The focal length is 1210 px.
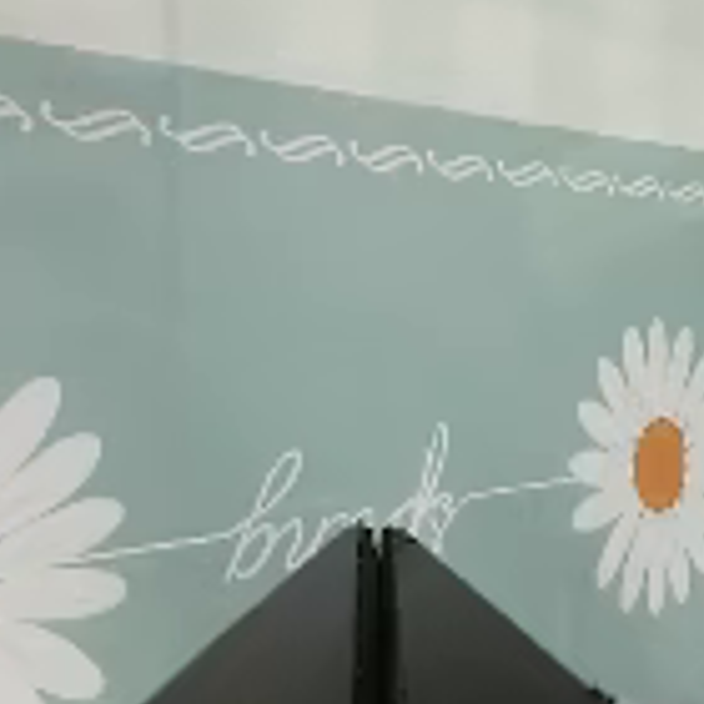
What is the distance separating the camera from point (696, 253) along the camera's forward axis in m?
0.506

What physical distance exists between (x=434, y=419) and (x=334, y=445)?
0.146 feet

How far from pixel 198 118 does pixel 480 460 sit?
15.5 centimetres

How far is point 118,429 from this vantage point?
12.79 inches

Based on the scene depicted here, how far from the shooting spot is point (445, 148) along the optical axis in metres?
0.408

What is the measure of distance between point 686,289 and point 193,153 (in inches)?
9.67

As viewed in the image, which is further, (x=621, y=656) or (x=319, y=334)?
(x=621, y=656)

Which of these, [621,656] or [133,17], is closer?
[133,17]

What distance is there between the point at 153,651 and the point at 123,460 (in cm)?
5.4

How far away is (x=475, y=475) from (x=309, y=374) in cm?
8.2

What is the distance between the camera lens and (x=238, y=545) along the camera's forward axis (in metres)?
0.351

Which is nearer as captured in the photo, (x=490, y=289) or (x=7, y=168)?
(x=7, y=168)

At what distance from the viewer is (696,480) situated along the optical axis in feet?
1.665

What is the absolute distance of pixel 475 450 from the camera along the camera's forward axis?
41.7 centimetres

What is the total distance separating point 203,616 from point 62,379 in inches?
3.15

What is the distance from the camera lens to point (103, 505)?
32.2 centimetres

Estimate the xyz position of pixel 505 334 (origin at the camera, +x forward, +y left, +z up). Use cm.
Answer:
(42.7, -5.4, 0.6)

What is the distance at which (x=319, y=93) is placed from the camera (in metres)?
0.372

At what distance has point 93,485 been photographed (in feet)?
1.050

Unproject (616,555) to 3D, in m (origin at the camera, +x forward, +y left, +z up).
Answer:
(0.471, -0.104, -0.080)

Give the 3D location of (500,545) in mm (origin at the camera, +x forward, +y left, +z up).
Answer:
(425, -53, -69)
